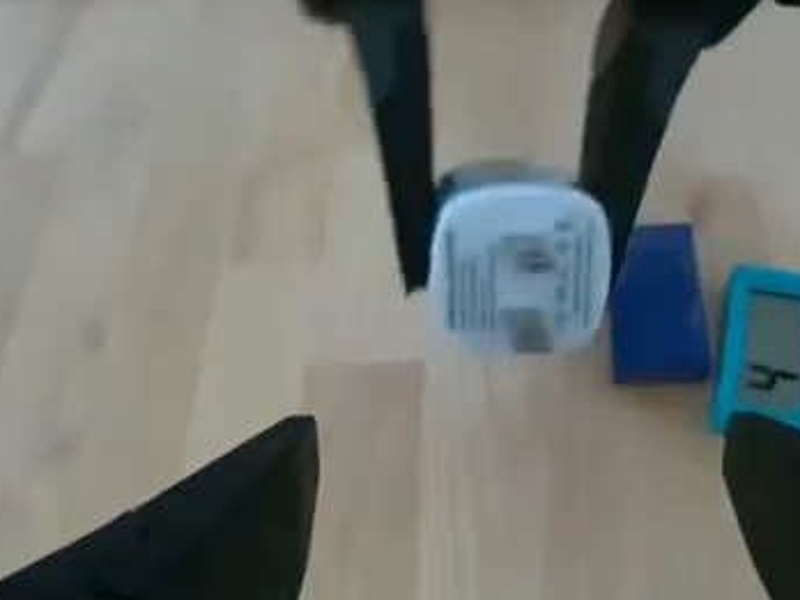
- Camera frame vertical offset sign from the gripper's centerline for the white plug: up
